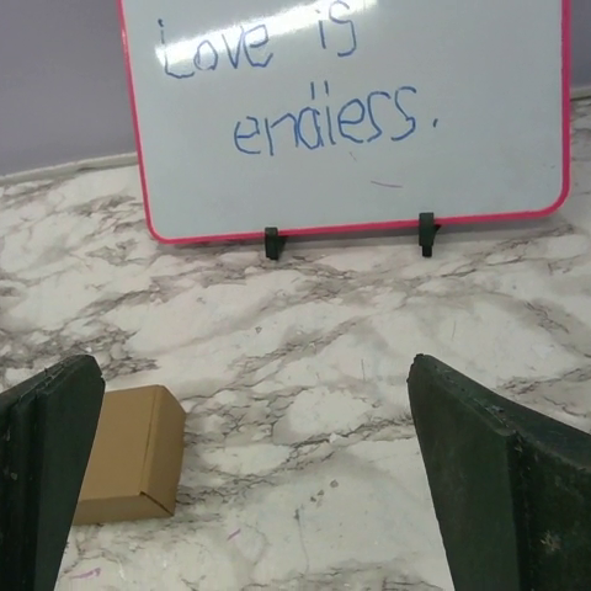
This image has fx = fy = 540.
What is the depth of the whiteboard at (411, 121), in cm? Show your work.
Actual span ≈ 41.7 cm
Opposite edges: (134, 121), (568, 121)
Span in the image = 568 − 134 = 434 px
Distance = focal length × actual span ÷ span in the image = 540 × 41.7 ÷ 434 = 51.9 cm
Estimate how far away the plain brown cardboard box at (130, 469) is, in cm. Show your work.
Actual span ≈ 10.3 cm
Opposite edges: (123, 520), (144, 387)
Span in the image = √((144 − 123)² + (520 − 387)²) = 135 px
Distance = focal length × actual span ÷ span in the image = 540 × 10.3 ÷ 135 = 41.2 cm
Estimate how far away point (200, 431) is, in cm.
46.1
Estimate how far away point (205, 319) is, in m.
0.538
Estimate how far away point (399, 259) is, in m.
0.514
